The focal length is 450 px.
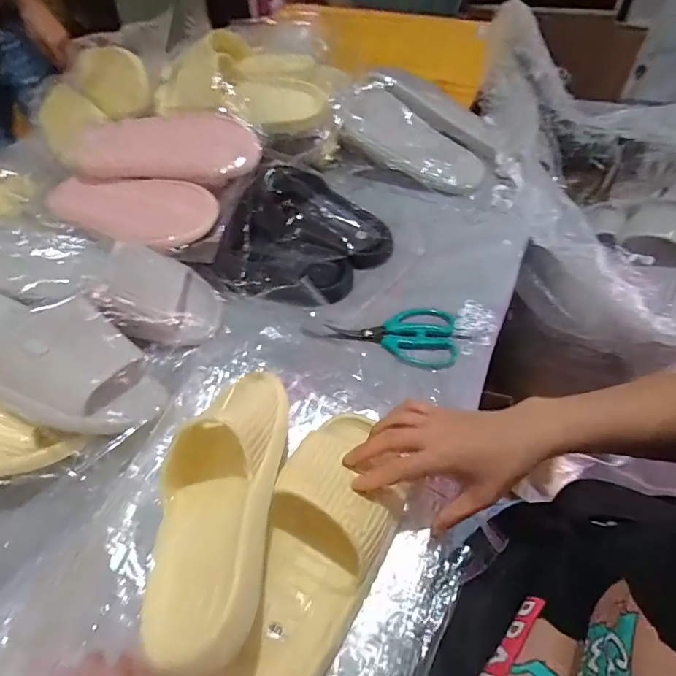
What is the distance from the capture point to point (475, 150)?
2.492 feet

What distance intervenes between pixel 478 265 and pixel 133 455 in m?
0.483

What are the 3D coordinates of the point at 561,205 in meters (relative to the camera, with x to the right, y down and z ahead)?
(0.365, -0.217, 0.732)

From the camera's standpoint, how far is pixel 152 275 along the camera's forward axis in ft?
1.711

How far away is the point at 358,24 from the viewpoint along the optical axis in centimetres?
120.6

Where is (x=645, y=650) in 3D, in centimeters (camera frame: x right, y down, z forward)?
(15.4, 15.7, 22.4)

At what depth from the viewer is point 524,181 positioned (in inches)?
27.89

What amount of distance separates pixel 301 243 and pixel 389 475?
34.9cm

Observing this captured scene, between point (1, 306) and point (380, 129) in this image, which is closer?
point (1, 306)

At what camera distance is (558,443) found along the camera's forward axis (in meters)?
0.352

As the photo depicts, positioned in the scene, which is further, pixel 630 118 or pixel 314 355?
pixel 630 118

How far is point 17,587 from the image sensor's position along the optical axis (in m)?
0.371

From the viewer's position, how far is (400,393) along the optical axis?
0.484m

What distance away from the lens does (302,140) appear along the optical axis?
2.245 feet

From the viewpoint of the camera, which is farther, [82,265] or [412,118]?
[412,118]

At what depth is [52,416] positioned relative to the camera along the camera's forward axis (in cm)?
40.7

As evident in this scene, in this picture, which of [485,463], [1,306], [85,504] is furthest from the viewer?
[1,306]

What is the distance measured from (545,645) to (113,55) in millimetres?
924

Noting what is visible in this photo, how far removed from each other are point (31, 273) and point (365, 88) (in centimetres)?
57.1

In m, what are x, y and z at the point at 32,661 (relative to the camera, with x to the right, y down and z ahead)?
(-0.229, 0.242, 0.335)

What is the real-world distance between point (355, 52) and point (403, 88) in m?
0.696

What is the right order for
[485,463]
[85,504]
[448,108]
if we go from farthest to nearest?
[448,108] → [85,504] → [485,463]

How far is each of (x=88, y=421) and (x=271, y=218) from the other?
33.0cm
